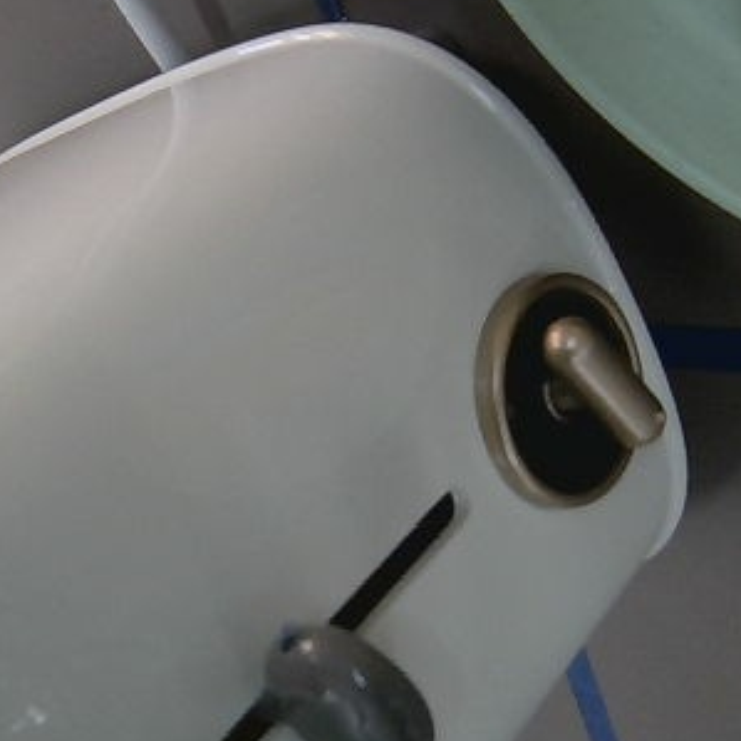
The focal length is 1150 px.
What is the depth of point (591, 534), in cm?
20.1
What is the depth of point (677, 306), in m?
0.217
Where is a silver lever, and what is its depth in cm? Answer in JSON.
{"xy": [578, 355], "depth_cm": 18.8}
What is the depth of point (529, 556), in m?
0.192
